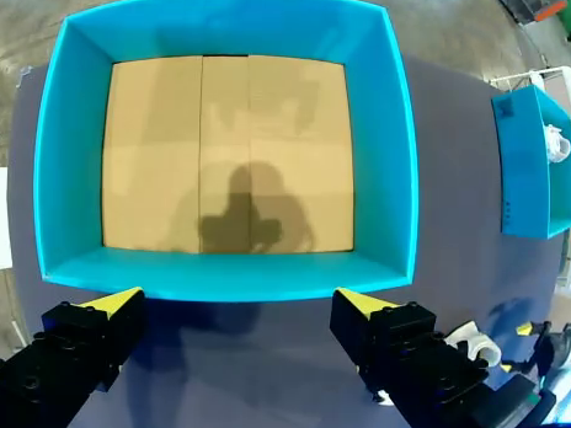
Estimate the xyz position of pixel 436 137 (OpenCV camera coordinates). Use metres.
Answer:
(0.273, -0.126, 0.391)

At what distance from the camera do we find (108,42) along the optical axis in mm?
224

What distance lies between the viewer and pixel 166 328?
0.332 meters

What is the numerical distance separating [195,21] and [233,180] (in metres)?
0.210

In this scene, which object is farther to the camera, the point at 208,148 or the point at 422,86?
the point at 422,86

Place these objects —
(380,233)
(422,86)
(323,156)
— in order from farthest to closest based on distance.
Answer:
(422,86)
(323,156)
(380,233)

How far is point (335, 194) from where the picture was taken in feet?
1.172

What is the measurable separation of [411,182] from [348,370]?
0.345 meters

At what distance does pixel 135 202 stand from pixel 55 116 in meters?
0.161

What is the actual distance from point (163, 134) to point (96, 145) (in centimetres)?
9.7

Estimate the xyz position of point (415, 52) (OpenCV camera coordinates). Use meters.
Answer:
(0.841, -0.936, 1.215)

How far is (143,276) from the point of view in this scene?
0.728 ft

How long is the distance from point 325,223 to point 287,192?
0.224ft

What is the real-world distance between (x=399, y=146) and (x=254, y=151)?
18.3 centimetres

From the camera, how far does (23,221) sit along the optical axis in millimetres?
272

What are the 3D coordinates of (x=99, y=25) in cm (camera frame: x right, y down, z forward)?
(-20.8, -22.1, 18.3)

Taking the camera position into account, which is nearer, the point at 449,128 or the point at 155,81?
the point at 155,81

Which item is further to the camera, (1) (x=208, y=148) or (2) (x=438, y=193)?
(2) (x=438, y=193)

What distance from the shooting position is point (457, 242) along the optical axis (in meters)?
0.415

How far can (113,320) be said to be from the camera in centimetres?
7.2

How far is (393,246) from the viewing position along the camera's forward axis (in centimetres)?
26.4

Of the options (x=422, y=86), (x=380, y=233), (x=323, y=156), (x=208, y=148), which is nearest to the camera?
(x=380, y=233)

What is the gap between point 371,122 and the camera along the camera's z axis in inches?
11.72
